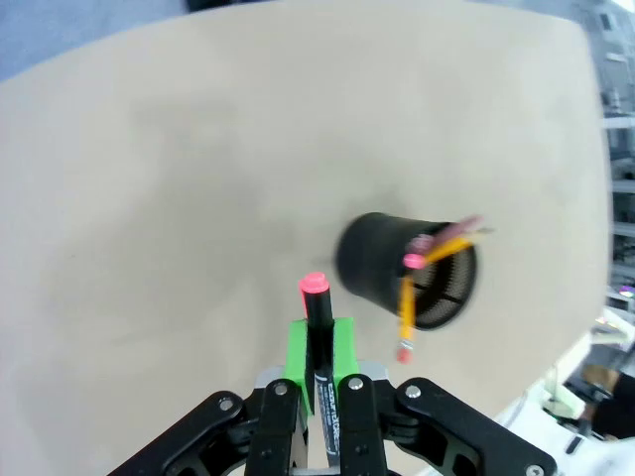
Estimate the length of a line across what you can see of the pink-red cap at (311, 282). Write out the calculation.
True size ≈ 1.2 cm
Endpoints: (299, 282), (328, 282)
Size in pixels = 328 - 299 = 29 px
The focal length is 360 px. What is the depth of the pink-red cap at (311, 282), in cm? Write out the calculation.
Depth = focal length × true size / size in pixels = 360 × 1.2 / 29 = 14.9 cm
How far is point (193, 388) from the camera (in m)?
0.296
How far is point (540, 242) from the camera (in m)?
0.445
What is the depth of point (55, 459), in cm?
24.6
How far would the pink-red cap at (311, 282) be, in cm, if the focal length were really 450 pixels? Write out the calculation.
Depth = focal length × true size / size in pixels = 450 × 1.2 / 29 = 18.6 cm
